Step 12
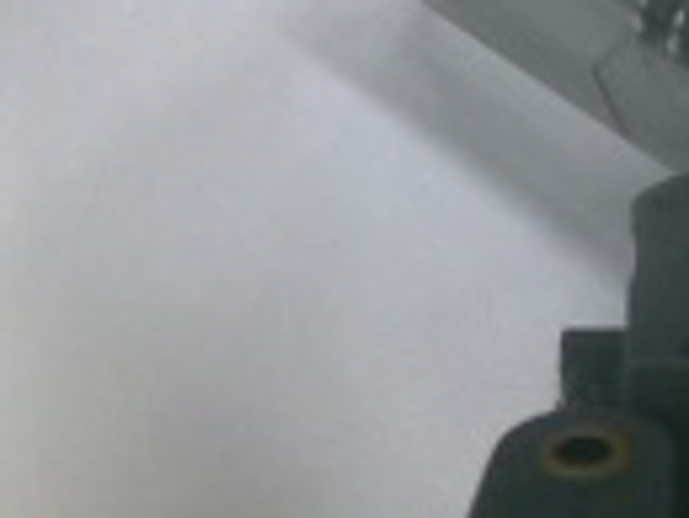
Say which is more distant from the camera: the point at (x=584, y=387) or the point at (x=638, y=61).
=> the point at (x=638, y=61)
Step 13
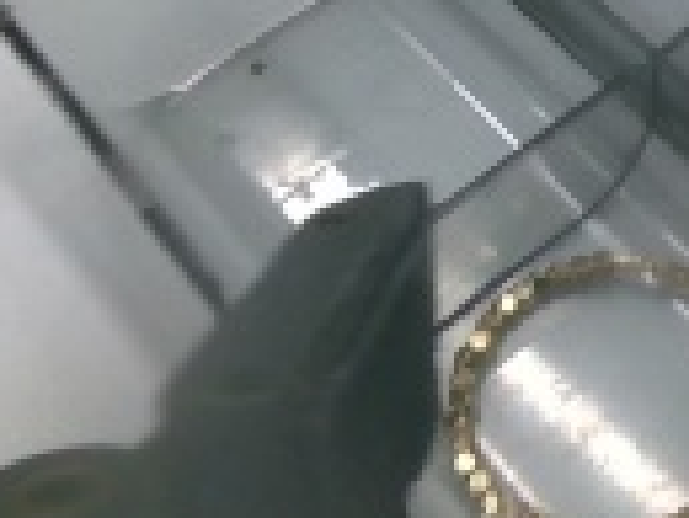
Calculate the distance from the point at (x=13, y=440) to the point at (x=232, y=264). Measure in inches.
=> about 1.4 inches
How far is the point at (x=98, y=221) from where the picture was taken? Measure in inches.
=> about 7.1 inches
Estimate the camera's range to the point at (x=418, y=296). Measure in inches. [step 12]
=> about 6.1 inches
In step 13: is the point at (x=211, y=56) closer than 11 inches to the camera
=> yes
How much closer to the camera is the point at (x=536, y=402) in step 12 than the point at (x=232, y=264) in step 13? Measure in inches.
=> 1.3 inches
